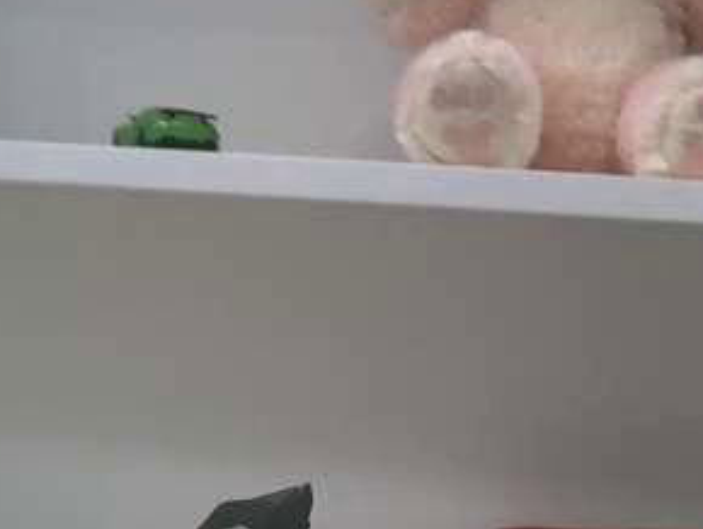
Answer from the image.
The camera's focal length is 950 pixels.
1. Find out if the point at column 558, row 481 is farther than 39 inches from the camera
no
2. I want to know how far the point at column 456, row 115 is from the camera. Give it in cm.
43.0 centimeters
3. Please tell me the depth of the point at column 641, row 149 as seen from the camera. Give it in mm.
429 millimeters
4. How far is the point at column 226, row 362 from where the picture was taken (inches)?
27.2 inches
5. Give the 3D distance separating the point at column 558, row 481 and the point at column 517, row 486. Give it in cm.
2.9 centimeters
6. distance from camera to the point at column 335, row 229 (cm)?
67.0 centimeters
